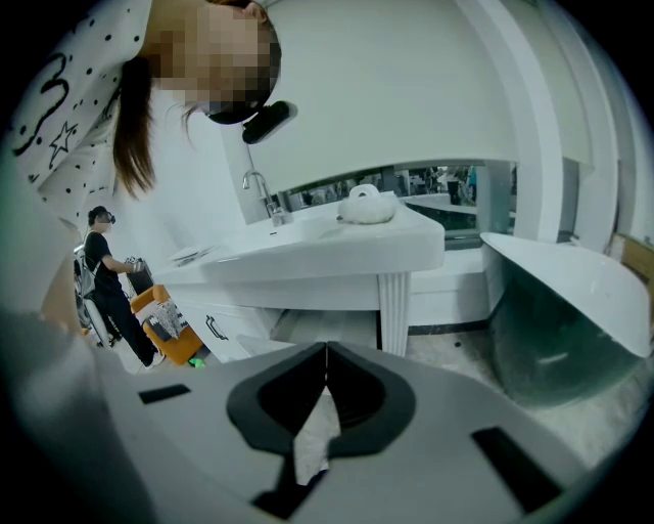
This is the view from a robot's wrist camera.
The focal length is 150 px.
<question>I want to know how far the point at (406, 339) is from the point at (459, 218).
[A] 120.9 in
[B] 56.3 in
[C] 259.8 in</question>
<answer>[B]</answer>
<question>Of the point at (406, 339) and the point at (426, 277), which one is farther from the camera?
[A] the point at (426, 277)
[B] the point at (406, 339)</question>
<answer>[A]</answer>
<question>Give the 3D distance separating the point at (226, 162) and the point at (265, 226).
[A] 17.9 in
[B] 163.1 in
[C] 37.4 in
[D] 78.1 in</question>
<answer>[A]</answer>
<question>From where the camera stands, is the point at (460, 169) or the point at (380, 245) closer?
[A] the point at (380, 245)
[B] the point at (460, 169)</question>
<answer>[A]</answer>
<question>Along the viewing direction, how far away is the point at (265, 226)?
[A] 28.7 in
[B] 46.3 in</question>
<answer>[A]</answer>
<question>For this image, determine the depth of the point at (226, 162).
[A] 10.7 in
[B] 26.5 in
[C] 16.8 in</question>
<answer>[B]</answer>
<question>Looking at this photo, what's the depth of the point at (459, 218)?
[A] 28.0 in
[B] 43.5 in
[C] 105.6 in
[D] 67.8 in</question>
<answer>[B]</answer>
